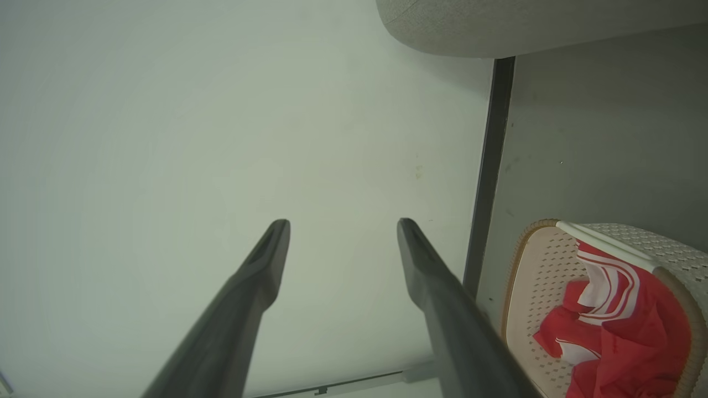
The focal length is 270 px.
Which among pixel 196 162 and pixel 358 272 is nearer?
pixel 196 162

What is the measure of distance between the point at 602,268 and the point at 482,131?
1.154 feet

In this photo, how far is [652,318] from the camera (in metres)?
0.300

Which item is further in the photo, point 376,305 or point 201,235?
point 376,305

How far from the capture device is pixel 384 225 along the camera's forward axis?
66.4cm

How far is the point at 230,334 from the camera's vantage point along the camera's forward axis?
0.067 meters

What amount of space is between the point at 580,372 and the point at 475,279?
411 mm

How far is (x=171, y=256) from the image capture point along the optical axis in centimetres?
59.1

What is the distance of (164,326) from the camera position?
2.159 feet

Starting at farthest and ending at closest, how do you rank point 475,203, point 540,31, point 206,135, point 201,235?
1. point 475,203
2. point 201,235
3. point 206,135
4. point 540,31

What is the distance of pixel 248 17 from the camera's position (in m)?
0.441

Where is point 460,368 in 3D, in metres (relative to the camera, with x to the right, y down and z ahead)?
(0.024, 0.033, 0.061)

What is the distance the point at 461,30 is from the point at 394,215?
0.394 meters

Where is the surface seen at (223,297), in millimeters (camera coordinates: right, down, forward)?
(-37, 21, 76)

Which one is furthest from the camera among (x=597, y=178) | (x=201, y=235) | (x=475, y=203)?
(x=475, y=203)

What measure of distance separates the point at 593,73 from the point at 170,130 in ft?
2.363

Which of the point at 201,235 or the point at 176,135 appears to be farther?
the point at 201,235

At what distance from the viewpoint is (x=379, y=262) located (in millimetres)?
708

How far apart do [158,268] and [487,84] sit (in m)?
0.815

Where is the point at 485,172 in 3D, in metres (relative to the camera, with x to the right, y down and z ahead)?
(0.311, -0.118, 0.646)

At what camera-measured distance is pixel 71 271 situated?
55.2 centimetres

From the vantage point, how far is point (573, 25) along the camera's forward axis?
0.275m

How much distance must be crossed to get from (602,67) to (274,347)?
921 millimetres
